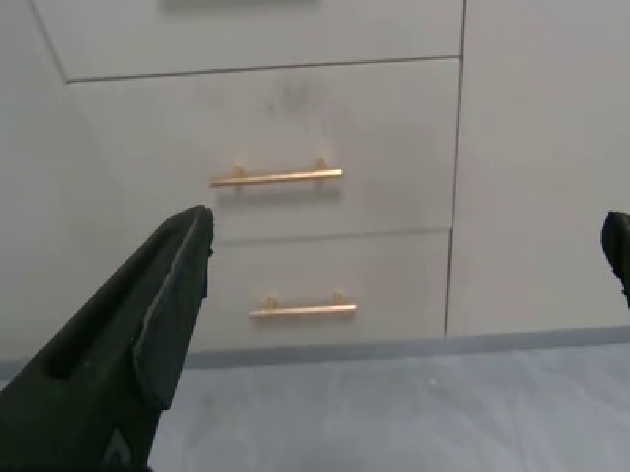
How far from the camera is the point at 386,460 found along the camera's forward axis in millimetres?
776

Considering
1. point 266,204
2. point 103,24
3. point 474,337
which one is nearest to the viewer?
point 103,24

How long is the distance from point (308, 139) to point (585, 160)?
0.351 meters

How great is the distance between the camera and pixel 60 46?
544mm

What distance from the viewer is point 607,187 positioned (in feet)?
2.144

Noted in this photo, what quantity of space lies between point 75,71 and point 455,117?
41.2 cm

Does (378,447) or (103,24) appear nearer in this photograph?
(103,24)

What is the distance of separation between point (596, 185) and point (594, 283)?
21.1 centimetres

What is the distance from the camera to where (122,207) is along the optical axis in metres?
0.687

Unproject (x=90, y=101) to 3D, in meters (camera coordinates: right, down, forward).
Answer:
(-0.239, -0.145, 0.586)

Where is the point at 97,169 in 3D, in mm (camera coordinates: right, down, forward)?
(-257, -79, 647)

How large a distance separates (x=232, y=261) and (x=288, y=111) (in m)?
0.256

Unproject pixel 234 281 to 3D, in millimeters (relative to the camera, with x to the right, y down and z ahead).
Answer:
(-117, 68, 784)

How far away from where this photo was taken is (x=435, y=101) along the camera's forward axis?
0.575 m

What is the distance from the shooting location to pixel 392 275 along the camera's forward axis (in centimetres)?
77.0

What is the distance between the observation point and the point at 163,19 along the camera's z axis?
52.2cm

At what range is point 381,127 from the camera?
23.53 inches

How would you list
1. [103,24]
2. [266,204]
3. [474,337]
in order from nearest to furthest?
[103,24], [266,204], [474,337]

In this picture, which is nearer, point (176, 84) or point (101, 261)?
point (176, 84)

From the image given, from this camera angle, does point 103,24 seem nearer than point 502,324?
Yes

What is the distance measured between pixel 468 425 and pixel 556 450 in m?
0.135

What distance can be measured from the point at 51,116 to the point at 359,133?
339 mm

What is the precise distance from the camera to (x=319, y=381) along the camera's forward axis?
0.888 metres
